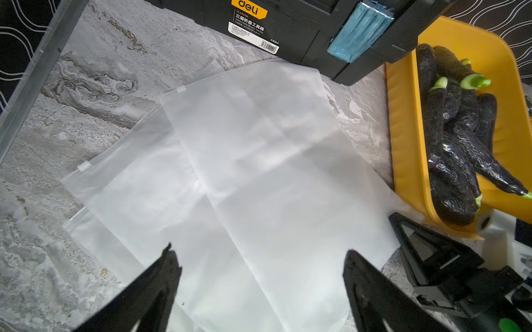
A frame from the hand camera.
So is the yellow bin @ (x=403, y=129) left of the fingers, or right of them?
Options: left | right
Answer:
right
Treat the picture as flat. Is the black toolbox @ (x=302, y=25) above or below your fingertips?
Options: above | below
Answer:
above
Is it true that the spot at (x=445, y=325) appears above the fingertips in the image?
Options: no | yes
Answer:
no
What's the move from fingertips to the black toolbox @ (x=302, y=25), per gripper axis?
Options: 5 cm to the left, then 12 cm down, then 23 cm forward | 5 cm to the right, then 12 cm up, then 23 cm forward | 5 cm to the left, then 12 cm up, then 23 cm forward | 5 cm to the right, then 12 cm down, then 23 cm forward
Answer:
5 cm to the right, then 12 cm up, then 23 cm forward
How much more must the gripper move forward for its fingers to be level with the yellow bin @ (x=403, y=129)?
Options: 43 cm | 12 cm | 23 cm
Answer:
23 cm
